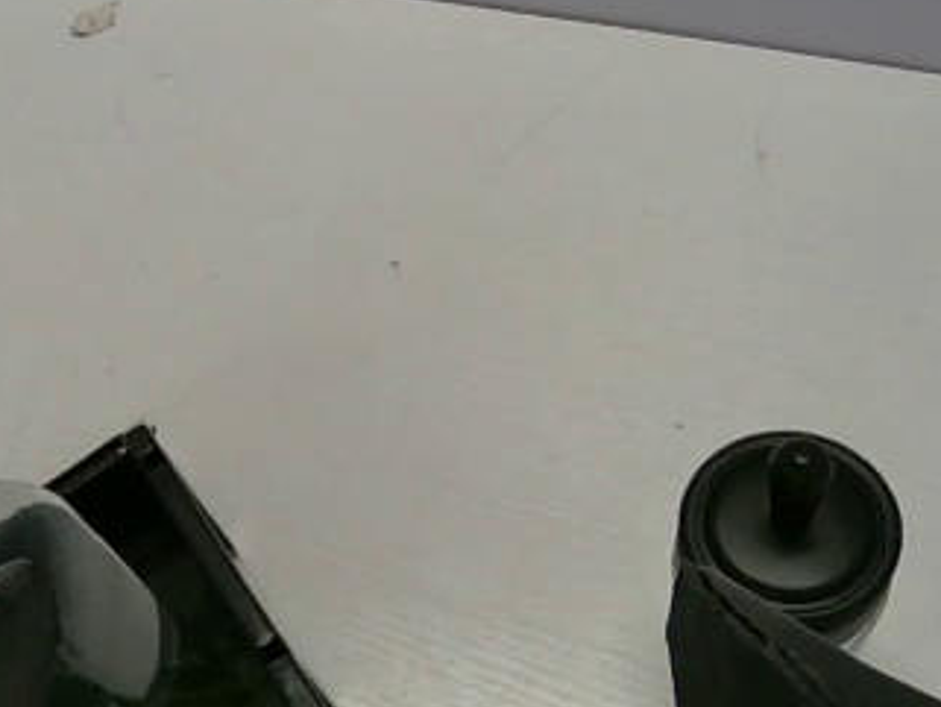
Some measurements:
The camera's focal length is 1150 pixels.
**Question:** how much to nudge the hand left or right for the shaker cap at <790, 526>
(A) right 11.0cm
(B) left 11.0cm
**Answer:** A

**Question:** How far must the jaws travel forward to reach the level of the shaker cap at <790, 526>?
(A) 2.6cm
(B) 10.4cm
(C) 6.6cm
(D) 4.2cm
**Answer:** B

